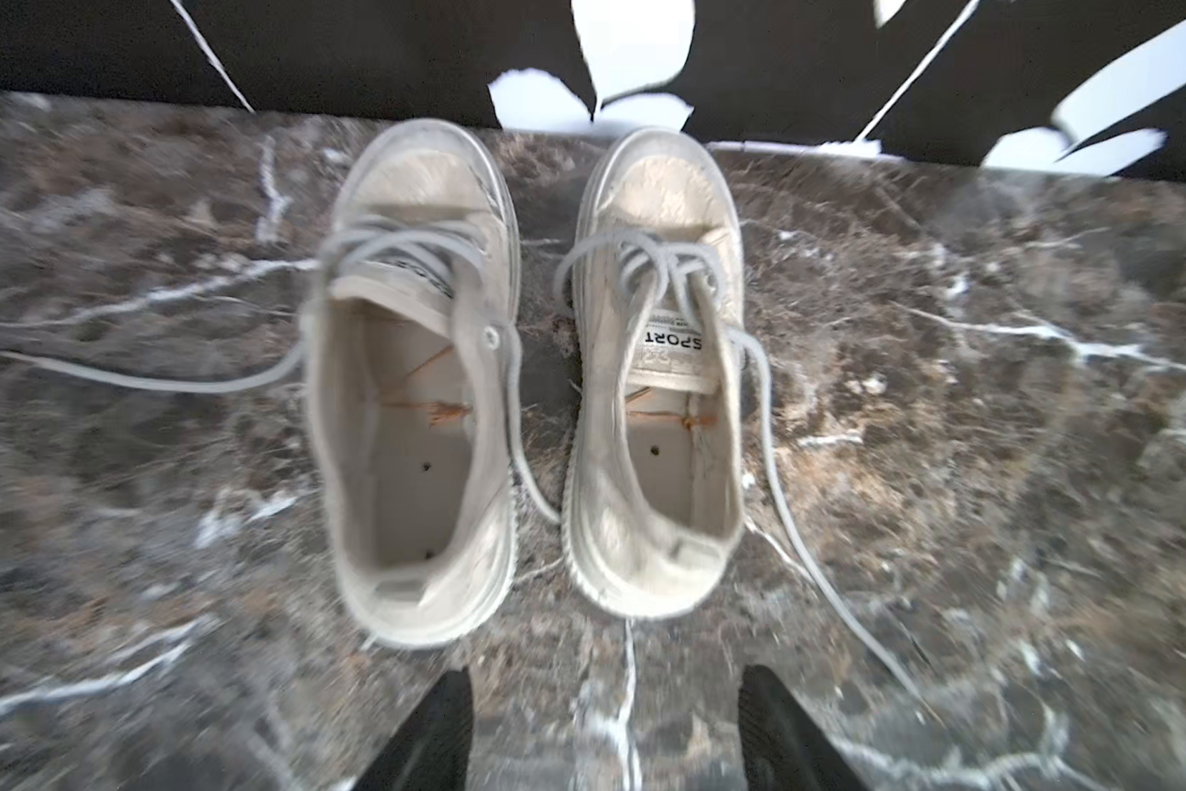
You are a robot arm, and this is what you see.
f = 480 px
Q1. Give me the longest visible dimension of the shoe @ (407, 366).
A. 24 cm B. 52 cm C. 11 cm D. 5 cm
A1. A. 24 cm

Q2. how far away is the shoe @ (407, 366) from the camera in this shot
A. 24 cm B. 6 cm C. 12 cm D. 49 cm
A2. A. 24 cm

